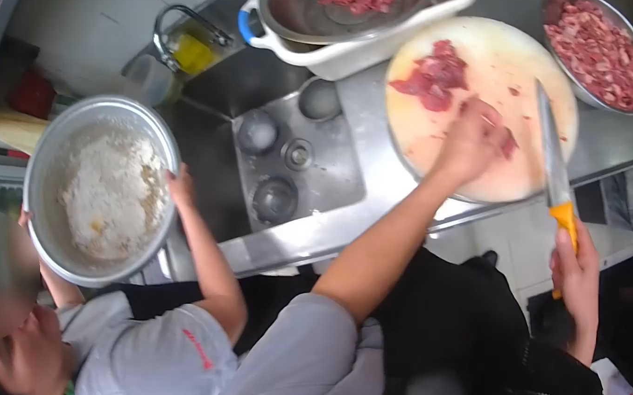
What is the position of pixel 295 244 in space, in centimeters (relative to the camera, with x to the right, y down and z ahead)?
(-4.7, 10.2, 63.0)

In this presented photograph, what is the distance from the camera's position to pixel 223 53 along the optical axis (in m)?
0.741

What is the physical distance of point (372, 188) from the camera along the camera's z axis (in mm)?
579

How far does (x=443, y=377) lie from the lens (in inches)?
7.37

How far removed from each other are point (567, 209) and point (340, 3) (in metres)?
0.596

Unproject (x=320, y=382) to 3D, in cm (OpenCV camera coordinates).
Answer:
(-0.2, 14.0, 18.7)

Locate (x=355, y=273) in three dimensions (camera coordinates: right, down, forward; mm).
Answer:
(45, 90, 331)

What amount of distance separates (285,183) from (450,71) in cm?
71.2

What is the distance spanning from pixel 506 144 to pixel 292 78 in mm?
892

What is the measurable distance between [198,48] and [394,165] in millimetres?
646

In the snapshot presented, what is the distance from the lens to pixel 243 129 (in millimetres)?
1098

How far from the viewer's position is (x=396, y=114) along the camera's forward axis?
471mm

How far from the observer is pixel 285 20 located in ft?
1.694

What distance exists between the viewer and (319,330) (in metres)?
0.266

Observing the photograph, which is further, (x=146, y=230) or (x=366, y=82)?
(x=146, y=230)

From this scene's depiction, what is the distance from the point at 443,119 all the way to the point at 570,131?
246 mm

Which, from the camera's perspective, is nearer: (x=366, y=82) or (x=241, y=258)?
(x=366, y=82)

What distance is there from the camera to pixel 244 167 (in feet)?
3.650

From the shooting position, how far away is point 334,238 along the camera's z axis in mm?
605

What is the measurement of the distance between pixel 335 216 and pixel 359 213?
0.164ft
